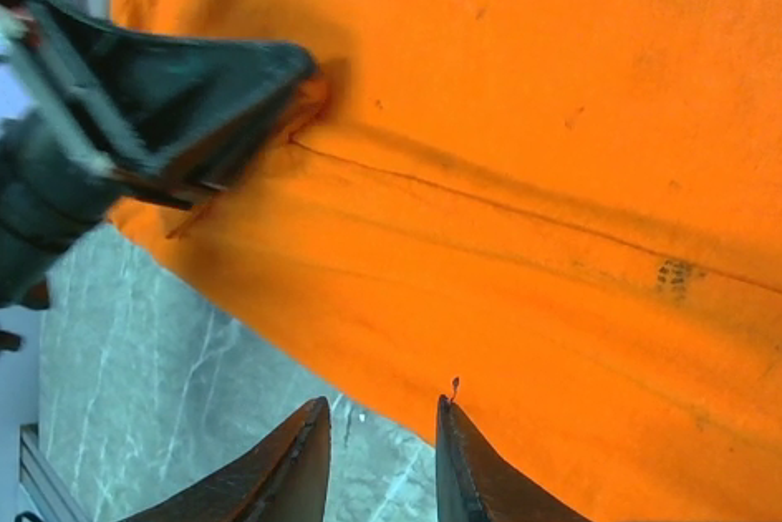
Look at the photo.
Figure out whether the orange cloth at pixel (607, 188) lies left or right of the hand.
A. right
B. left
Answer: A. right
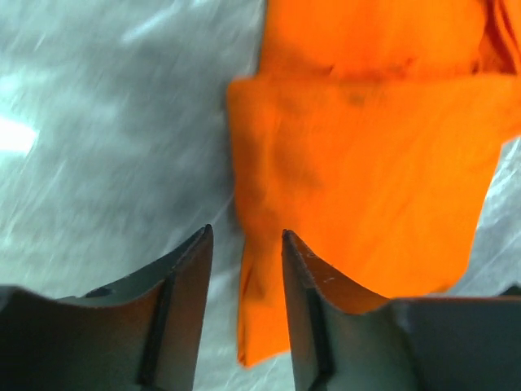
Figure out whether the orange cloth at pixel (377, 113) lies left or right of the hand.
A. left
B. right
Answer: B. right
